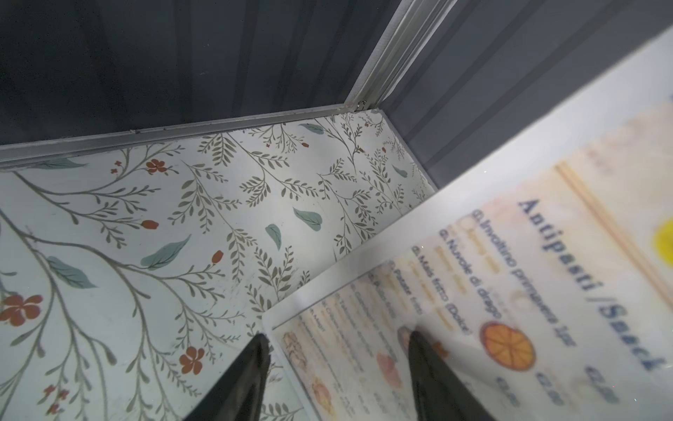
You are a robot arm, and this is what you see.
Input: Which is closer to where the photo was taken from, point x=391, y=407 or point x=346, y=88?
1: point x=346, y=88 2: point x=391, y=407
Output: 2
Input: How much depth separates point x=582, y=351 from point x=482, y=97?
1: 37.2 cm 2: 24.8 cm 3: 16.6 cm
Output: 2
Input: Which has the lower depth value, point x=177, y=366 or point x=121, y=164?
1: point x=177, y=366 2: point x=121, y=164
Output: 1
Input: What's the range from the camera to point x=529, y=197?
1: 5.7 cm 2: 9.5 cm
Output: 1
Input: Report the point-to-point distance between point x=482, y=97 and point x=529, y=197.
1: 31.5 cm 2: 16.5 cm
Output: 1
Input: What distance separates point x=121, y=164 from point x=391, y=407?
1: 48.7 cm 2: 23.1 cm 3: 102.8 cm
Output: 2
